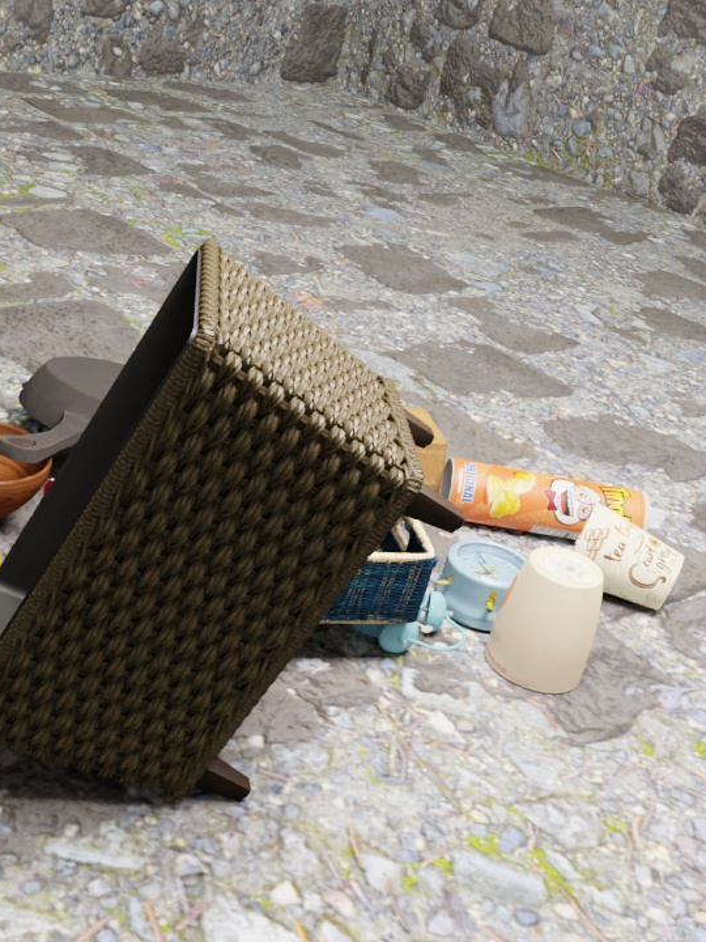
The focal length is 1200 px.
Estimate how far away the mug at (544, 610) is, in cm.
103.0
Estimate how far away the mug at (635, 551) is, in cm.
118.8
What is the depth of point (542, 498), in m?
1.224
